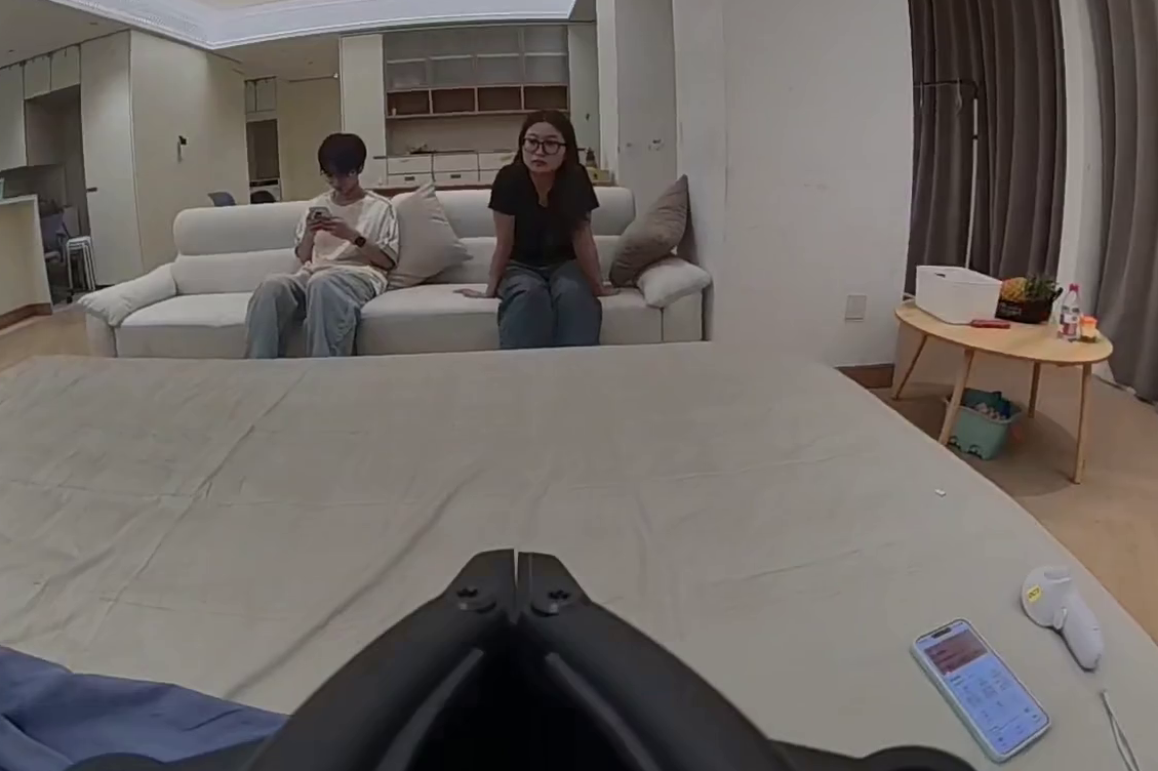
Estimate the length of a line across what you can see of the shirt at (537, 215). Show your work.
Physical span ≈ 34.3 cm
Edges: (491, 210), (582, 221)
Span in pixels = √((582 - 491)² + (221 - 210)²) = 92 px
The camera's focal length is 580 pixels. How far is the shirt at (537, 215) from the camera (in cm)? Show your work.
Distance from the camera = focal length × physical span / span in pixels = 580 × 34.3 / 92 = 216.2 cm
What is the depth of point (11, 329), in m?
3.41
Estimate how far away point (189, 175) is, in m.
5.39
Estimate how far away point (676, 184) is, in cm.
231.1
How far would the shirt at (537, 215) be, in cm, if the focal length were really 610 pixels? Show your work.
Distance from the camera = focal length × physical span / span in pixels = 610 × 34.3 / 92 = 227.4 cm
